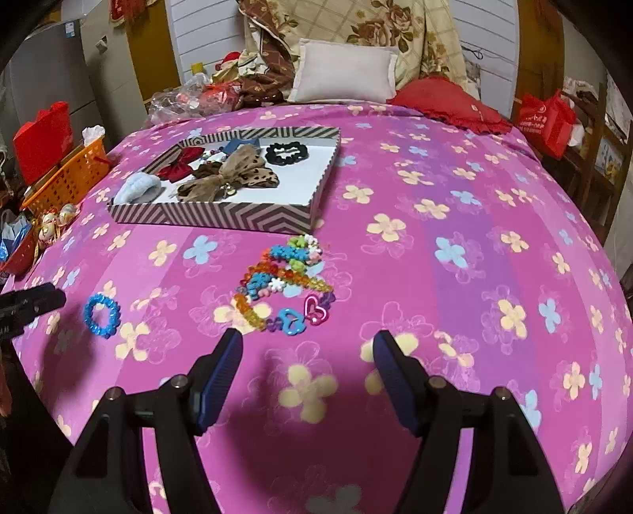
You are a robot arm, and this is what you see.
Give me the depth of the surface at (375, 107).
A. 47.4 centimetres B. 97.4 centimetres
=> A. 47.4 centimetres
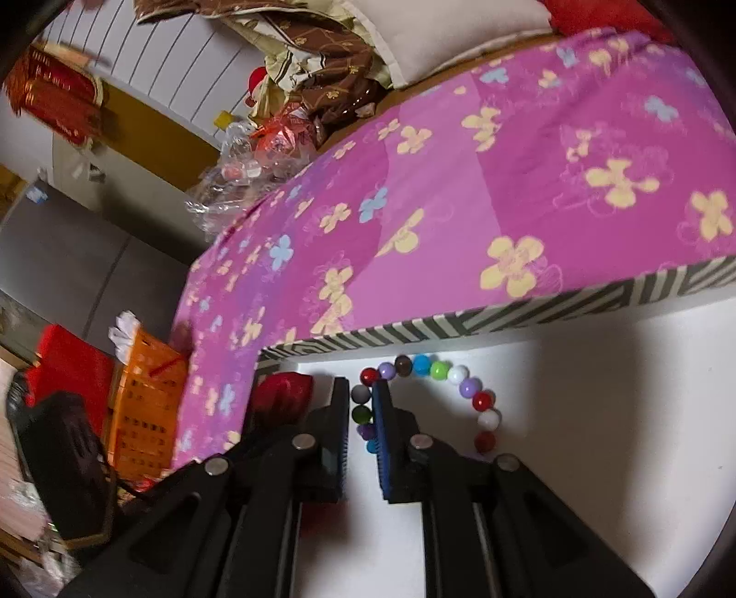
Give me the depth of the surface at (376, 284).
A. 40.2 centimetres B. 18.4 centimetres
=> B. 18.4 centimetres
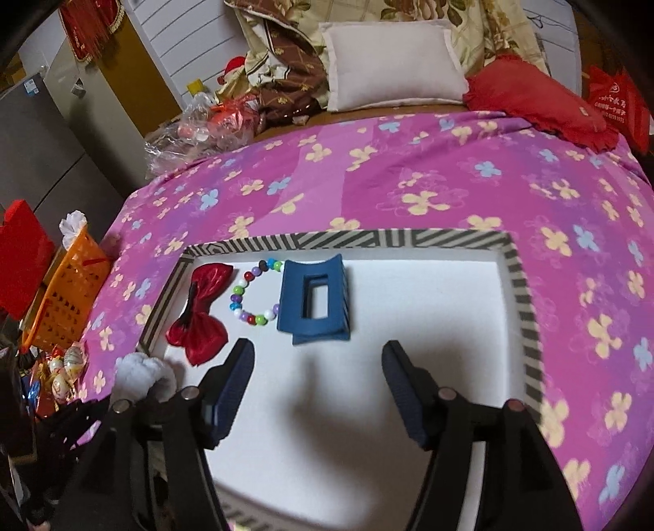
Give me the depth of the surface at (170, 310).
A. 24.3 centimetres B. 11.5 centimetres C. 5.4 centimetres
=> A. 24.3 centimetres
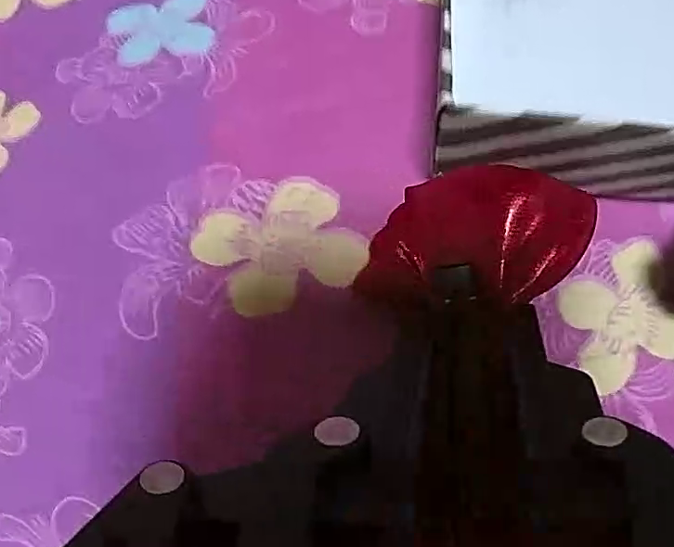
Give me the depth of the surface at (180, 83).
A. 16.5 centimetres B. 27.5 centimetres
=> A. 16.5 centimetres
